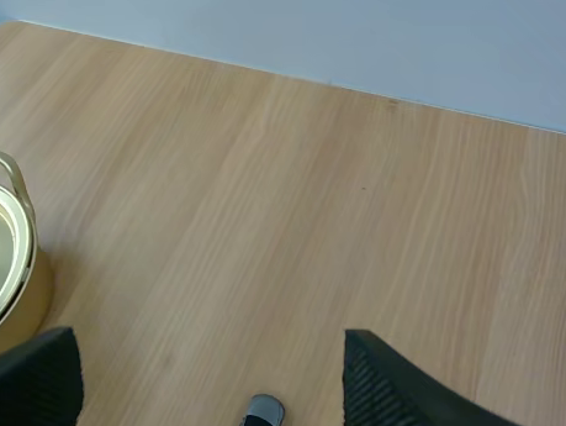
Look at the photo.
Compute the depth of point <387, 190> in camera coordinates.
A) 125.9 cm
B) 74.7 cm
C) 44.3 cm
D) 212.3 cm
C)
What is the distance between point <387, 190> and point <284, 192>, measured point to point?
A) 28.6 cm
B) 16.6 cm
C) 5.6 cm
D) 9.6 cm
D)
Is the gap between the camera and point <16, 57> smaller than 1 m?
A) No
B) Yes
B)
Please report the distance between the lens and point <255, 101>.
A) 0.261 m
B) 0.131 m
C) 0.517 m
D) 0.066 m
C)
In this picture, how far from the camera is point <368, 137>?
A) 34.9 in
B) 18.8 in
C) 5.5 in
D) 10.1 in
B)
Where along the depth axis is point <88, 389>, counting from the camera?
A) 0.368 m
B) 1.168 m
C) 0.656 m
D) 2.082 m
A)
